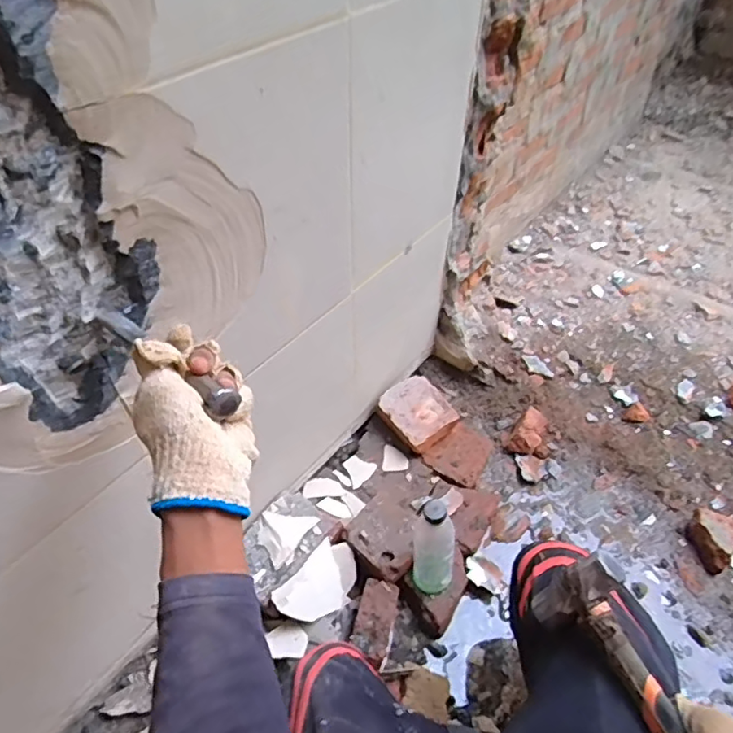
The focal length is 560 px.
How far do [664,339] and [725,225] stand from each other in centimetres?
55.5

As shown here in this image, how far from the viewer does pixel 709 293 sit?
1285 mm

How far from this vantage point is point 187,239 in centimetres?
50.6

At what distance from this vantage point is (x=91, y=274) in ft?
1.516

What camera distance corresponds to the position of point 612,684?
21.01 inches

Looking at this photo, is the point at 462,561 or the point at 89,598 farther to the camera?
the point at 462,561

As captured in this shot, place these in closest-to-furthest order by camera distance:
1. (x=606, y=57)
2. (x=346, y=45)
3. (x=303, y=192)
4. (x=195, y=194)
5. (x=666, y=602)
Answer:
(x=195, y=194) < (x=346, y=45) < (x=303, y=192) < (x=666, y=602) < (x=606, y=57)

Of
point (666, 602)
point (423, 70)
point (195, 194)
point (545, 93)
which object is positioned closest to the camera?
point (195, 194)

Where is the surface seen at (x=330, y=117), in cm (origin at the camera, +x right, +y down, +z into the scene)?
(-3.5, -24.8, 57.2)

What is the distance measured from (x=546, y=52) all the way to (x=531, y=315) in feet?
1.701

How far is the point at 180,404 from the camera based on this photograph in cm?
37.2

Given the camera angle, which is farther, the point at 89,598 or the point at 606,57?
the point at 606,57

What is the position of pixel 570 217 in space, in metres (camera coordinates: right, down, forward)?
(0.542, -0.394, 1.481)

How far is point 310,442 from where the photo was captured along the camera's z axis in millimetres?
849

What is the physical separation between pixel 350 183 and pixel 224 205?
0.185 m

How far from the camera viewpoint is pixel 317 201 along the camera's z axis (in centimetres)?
62.4

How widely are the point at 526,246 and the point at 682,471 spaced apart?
0.655 metres

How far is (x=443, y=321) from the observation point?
106.6 centimetres

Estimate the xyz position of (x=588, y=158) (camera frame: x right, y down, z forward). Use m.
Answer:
(0.659, -0.616, 1.658)

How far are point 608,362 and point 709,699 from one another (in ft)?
1.959

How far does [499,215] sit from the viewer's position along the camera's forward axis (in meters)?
1.302

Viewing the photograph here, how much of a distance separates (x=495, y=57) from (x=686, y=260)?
891mm

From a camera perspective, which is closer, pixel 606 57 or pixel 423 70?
pixel 423 70
